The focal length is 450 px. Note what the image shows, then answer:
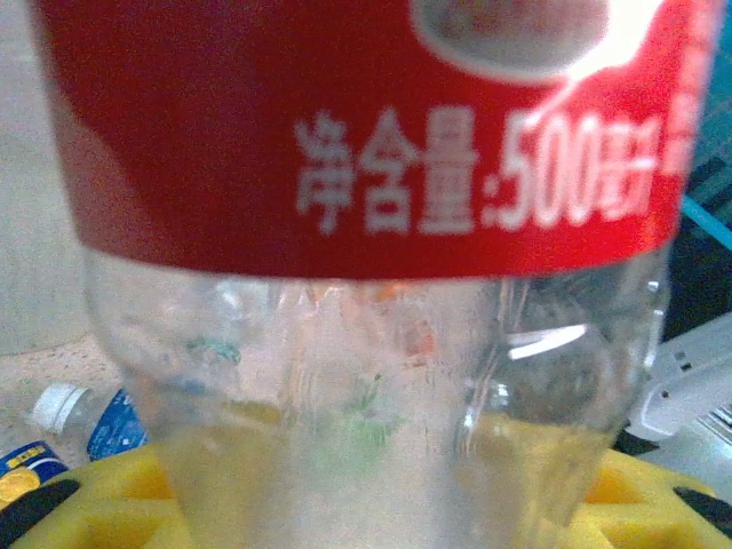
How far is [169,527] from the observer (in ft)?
0.176

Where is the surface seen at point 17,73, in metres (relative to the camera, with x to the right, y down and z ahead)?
(-0.114, -0.066, 0.144)

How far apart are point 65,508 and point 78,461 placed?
0.957 ft

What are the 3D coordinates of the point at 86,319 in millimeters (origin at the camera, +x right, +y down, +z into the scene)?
(-201, 33, 317)

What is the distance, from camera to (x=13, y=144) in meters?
0.171

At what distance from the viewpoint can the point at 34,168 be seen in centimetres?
18.5

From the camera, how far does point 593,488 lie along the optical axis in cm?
7.1

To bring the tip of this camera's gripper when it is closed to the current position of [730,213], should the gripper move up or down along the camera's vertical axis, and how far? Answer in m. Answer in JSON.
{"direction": "up", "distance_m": 0.104}

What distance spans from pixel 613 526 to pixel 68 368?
1.224ft

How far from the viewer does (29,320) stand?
0.284 meters

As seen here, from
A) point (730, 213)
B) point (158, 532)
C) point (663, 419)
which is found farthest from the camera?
point (730, 213)

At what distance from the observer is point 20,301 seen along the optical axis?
0.867ft

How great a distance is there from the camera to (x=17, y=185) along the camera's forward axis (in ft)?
0.624

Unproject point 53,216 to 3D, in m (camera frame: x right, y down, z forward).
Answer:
(-0.153, -0.028, 0.215)

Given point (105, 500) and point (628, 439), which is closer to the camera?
point (105, 500)

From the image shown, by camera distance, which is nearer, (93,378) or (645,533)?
(645,533)

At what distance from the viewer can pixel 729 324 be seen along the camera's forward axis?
0.343 meters

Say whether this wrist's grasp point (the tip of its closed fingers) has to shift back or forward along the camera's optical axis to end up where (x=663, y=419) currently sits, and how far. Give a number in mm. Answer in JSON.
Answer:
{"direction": "forward", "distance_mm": 273}

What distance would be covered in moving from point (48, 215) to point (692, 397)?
45.3cm

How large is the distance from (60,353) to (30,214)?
167mm

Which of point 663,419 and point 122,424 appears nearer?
point 122,424

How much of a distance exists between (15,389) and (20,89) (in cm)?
24.3

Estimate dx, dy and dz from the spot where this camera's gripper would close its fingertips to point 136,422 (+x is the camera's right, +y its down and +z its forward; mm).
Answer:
(-144, 58, 182)

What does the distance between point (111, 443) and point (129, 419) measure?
16mm

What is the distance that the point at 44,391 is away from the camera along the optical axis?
0.286 metres

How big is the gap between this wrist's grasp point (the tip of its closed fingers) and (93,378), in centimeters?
31.9

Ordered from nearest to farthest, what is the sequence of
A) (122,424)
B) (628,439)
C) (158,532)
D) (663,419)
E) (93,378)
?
(158,532)
(122,424)
(93,378)
(663,419)
(628,439)
